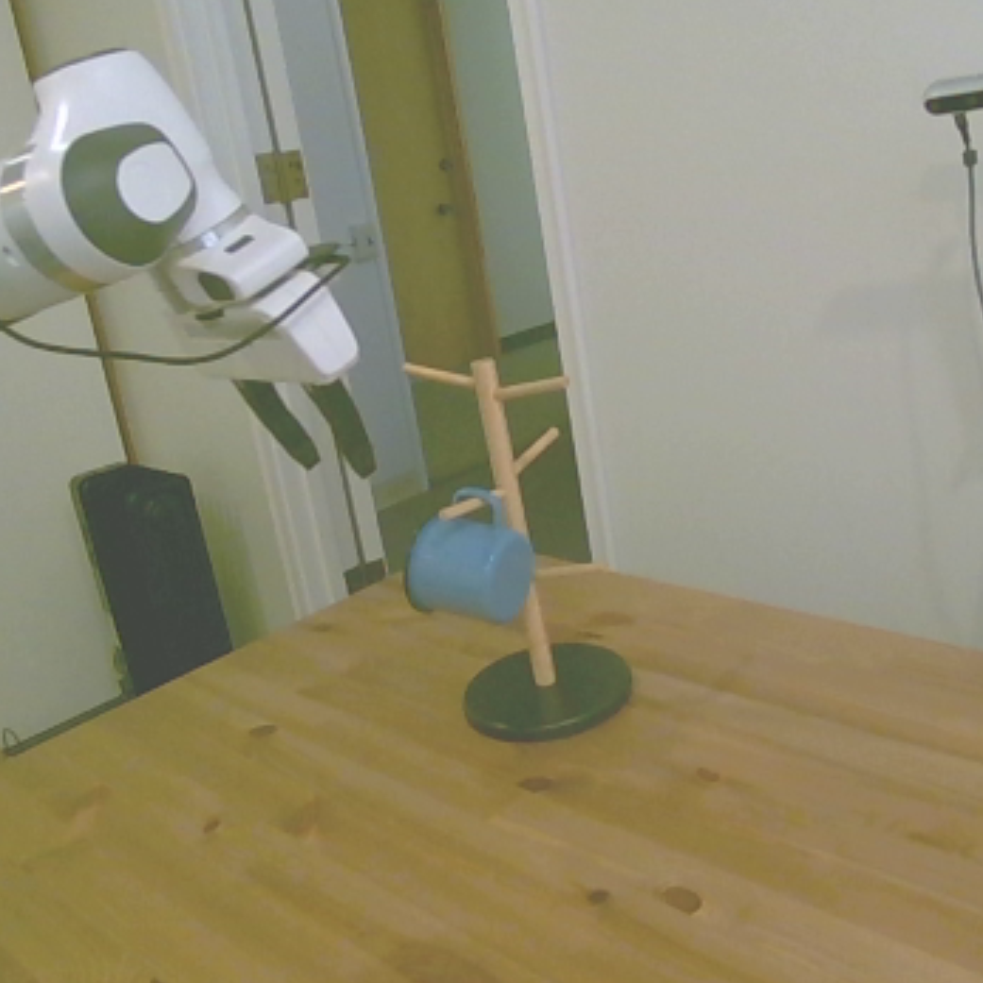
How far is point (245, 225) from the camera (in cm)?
80.3
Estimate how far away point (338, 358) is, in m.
0.796
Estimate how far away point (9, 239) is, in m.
0.679
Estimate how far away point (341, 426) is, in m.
0.858
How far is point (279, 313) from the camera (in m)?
0.768
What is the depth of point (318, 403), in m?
0.841
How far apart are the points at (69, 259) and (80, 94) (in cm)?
11.3
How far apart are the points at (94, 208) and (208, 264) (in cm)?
10.8
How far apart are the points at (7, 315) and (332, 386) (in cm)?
21.9
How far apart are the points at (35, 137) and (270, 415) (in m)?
0.284
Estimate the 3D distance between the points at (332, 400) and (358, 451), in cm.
5.1
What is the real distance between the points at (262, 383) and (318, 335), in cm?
14.3
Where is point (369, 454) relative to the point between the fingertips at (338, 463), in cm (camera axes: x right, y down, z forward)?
3.3, -0.8, -3.0
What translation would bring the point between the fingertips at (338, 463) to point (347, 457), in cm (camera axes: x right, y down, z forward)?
1.9, -0.6, -4.5
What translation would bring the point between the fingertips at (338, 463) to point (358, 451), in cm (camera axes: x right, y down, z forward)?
2.6, -1.1, -4.0
